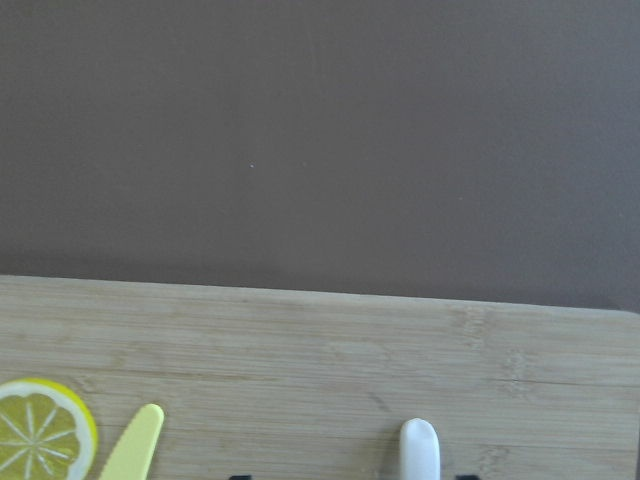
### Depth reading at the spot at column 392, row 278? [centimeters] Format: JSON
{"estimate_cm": 22.6}

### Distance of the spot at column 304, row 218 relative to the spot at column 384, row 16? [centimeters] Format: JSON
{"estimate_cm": 10.4}

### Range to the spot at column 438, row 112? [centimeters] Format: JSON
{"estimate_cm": 22.5}

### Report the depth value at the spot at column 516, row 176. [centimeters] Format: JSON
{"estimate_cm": 22.8}

